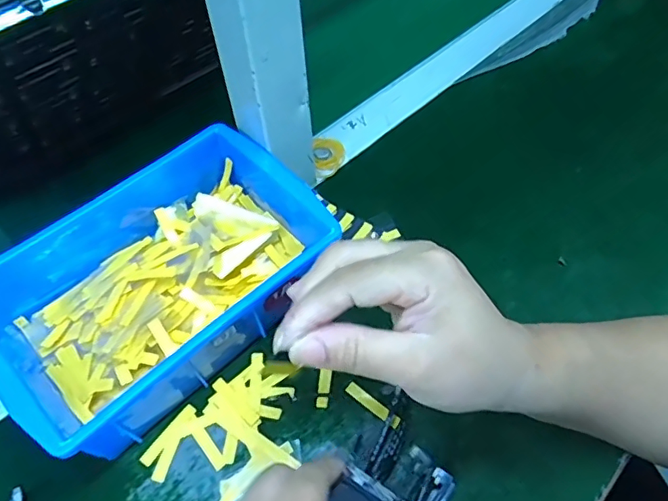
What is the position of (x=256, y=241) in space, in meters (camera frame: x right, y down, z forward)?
(-0.053, -0.007, 0.380)

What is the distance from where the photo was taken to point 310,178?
1.422ft

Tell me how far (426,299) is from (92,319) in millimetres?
237

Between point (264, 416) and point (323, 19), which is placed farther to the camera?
point (323, 19)

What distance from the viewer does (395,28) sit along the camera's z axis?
1885 mm

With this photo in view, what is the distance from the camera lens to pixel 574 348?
0.831 ft

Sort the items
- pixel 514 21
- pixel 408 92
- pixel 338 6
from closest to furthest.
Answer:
pixel 408 92, pixel 514 21, pixel 338 6

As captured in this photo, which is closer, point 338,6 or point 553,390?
point 553,390

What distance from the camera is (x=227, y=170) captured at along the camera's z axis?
41.4 cm

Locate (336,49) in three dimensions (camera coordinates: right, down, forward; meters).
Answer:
(0.012, -0.788, 2.029)

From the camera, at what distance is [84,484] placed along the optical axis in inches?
13.10

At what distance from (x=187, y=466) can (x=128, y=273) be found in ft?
0.430

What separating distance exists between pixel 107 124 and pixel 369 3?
160.8 cm

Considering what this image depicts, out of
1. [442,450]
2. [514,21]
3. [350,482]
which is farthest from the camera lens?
[514,21]

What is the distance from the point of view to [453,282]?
0.225 metres

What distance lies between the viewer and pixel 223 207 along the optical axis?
384mm

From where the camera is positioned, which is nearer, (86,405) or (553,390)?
(553,390)

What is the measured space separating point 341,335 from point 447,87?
1.176 feet

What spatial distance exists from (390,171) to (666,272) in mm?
238

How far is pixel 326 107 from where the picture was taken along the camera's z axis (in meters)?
2.247

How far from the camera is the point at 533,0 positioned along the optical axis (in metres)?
0.580

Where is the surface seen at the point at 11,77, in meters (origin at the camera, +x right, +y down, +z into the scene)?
(-0.180, -0.098, 0.311)

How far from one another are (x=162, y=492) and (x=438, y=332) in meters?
0.207
